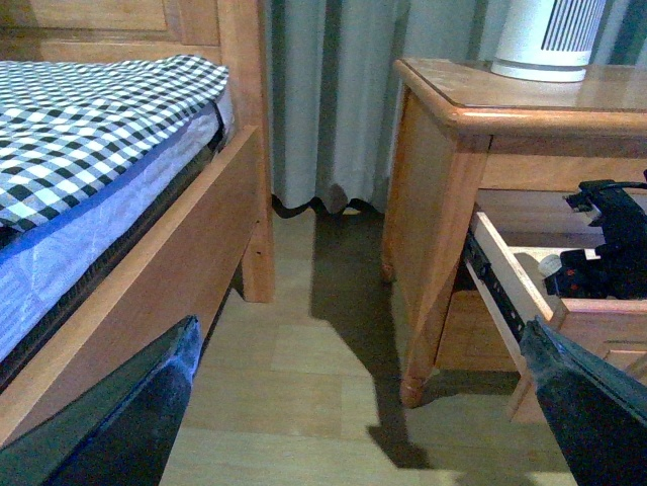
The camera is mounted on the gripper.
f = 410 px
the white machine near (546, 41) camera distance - 524mm
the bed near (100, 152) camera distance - 297mm
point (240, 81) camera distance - 613mm
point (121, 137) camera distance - 326mm
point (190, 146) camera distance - 470mm
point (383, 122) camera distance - 1052mm
